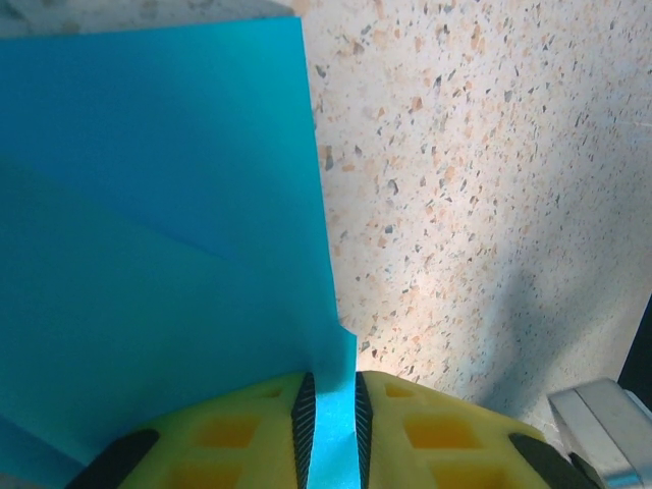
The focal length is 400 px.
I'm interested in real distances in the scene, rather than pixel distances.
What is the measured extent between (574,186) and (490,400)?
10.6cm

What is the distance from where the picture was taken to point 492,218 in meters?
0.132

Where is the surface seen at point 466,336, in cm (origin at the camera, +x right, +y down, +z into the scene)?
(5.2, 3.4, 14.6)

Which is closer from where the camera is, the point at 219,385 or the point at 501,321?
the point at 219,385

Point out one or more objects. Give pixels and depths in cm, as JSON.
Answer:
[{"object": "paper plane", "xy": [153, 255], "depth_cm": 6.0}]

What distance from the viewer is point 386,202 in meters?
0.094

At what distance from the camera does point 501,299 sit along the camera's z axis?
15.9cm

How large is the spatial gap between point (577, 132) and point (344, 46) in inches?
5.19

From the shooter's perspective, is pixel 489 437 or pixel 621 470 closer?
pixel 489 437

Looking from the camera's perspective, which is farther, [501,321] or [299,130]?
[501,321]

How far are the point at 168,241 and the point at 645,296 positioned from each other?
1.727ft

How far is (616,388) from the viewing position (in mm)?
136

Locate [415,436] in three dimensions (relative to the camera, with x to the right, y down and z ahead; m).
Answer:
(0.016, 0.035, 0.072)

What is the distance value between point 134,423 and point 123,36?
59 mm

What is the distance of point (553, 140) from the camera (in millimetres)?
147

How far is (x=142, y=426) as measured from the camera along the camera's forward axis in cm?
6.6

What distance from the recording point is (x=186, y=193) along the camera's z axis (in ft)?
0.198

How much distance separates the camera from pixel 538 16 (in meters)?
0.114
